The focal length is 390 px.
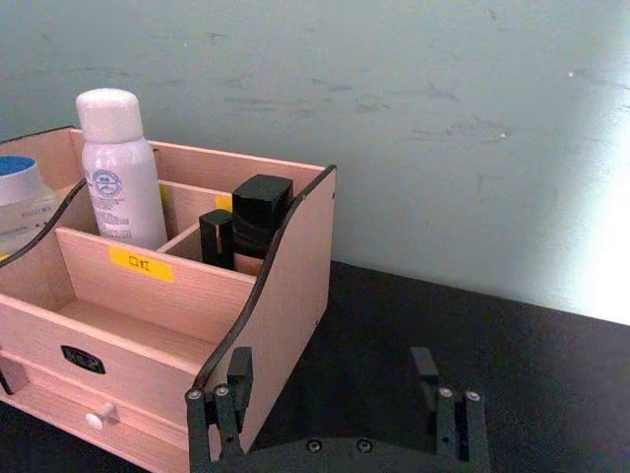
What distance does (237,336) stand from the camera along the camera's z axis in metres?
0.191

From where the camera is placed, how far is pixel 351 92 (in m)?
0.360

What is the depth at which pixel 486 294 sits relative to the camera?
0.406 m

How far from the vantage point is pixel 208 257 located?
0.257 metres

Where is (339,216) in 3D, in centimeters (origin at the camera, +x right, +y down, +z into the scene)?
(2.9, -2.2, 42.4)

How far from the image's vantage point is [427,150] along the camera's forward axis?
1.183 feet

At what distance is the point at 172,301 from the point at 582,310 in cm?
38.0

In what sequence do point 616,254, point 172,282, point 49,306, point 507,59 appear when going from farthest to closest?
point 616,254 > point 507,59 > point 49,306 > point 172,282

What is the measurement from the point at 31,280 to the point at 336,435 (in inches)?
8.92

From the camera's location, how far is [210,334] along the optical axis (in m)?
0.252

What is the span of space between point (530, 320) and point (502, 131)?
0.570 ft

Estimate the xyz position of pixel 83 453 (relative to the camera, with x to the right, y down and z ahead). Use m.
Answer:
(-0.140, 0.133, 0.235)

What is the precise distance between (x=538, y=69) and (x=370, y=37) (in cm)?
13.8

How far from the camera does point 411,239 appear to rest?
40.7 centimetres

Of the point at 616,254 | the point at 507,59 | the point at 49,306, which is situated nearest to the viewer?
the point at 49,306

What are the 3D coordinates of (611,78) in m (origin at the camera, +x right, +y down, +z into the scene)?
(0.227, -0.120, 0.291)

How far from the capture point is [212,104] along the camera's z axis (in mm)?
415

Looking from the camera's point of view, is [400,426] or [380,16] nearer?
[400,426]

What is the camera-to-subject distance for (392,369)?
0.986 ft

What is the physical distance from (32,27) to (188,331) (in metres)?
0.432

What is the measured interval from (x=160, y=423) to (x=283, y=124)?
0.289 metres

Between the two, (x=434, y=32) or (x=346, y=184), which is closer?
(x=434, y=32)

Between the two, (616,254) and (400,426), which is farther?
(616,254)
